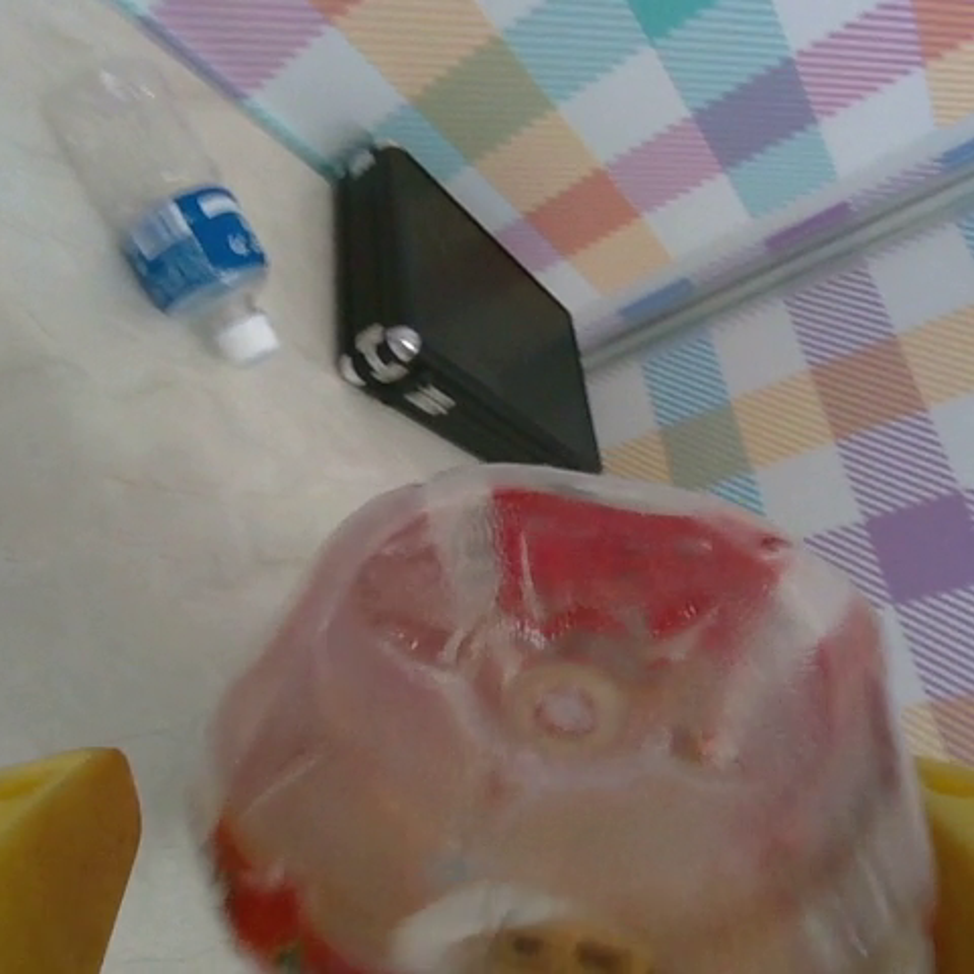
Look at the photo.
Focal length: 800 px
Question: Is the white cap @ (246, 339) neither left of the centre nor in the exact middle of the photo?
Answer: no

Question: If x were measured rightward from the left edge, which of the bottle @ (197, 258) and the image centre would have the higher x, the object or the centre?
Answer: the centre

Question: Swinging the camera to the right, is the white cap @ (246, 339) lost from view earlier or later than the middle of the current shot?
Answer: earlier

